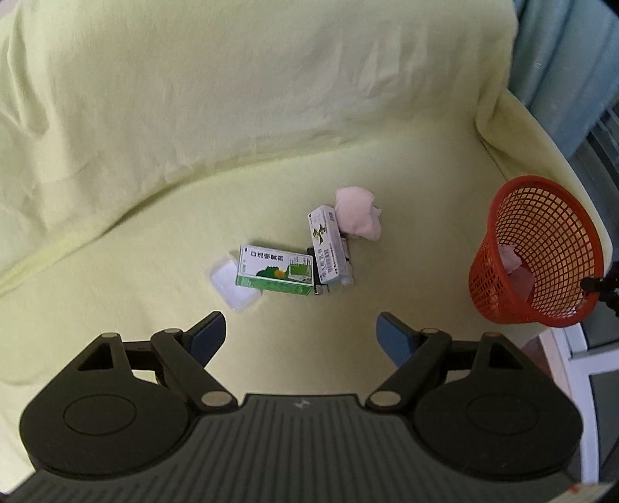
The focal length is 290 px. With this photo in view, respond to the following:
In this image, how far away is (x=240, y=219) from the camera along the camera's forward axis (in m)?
0.48

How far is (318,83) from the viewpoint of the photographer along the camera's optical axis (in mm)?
387

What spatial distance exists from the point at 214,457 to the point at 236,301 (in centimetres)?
39.7

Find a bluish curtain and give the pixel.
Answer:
(560,46)

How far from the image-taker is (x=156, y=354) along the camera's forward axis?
8.1 centimetres

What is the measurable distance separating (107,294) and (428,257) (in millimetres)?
575

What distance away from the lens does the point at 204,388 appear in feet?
0.21

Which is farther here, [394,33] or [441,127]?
[441,127]

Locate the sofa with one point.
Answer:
[193, 115]

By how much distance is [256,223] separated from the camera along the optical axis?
478mm

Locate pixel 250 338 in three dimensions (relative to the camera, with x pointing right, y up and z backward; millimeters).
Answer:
(-85, -126, -404)

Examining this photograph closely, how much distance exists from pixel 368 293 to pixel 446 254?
178 millimetres

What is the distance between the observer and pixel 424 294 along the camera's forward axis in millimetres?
467

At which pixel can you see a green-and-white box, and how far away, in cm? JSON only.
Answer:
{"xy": [274, 271], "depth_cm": 43.1}

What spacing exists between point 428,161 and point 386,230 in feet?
0.69

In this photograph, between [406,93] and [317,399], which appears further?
[406,93]

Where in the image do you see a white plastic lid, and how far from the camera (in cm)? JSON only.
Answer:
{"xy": [231, 286], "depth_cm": 43.7}

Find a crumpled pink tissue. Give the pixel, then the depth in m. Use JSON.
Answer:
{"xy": [357, 213], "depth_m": 0.472}

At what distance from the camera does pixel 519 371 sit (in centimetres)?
6.1

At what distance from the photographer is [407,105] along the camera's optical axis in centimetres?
52.7

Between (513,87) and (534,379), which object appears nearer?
(534,379)

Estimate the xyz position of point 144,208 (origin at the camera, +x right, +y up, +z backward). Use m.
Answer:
(-0.308, 0.080, -0.478)
